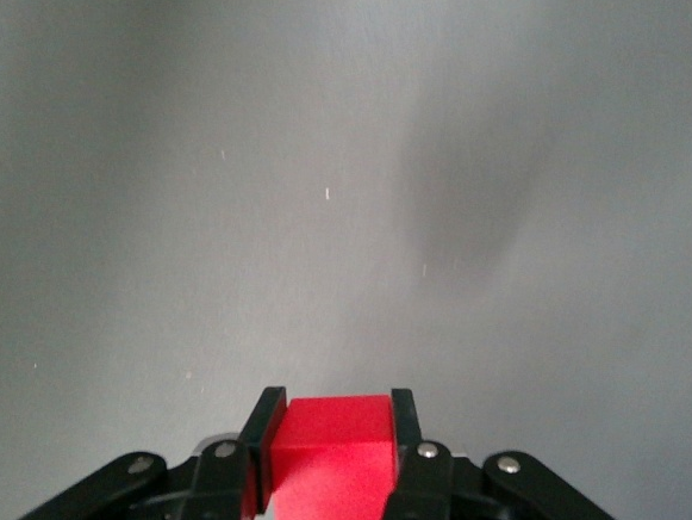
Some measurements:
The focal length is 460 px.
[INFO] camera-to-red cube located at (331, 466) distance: 0.121 m
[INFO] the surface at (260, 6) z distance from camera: 0.244 m
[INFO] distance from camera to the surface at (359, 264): 0.264 m
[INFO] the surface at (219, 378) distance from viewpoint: 0.287 m
